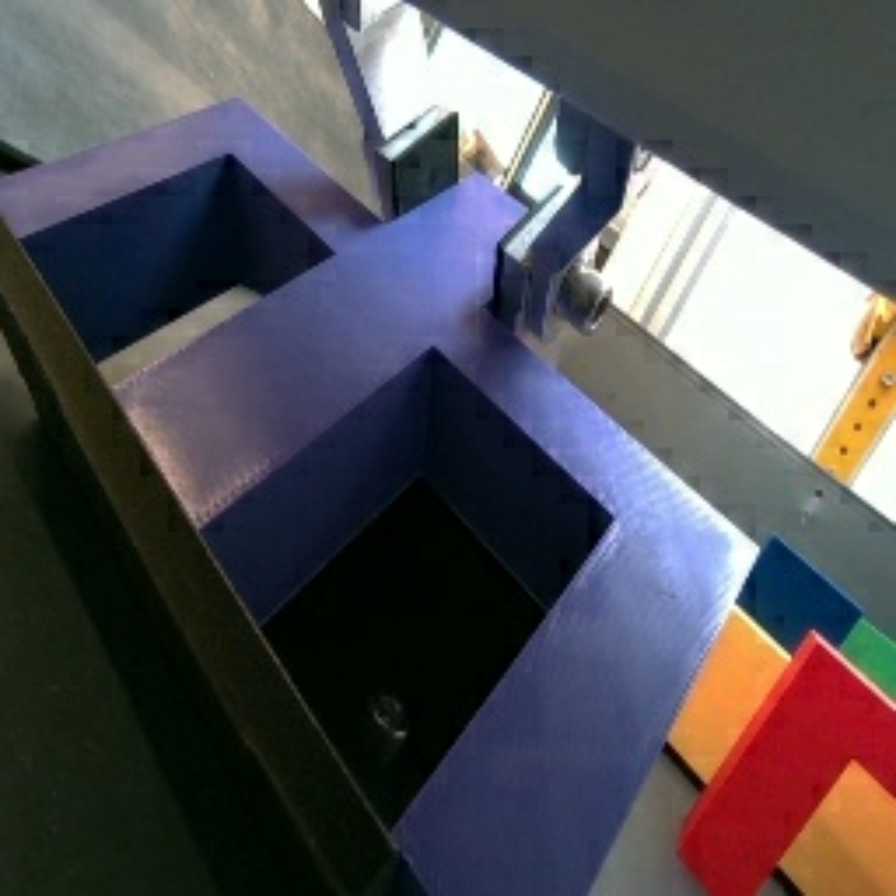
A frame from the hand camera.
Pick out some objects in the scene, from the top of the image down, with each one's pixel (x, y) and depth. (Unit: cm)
blue block: [782, 593]; 22.3 cm
green block: [873, 652]; 30.4 cm
yellow block: [743, 663]; 21.5 cm
red block: [820, 715]; 15.7 cm

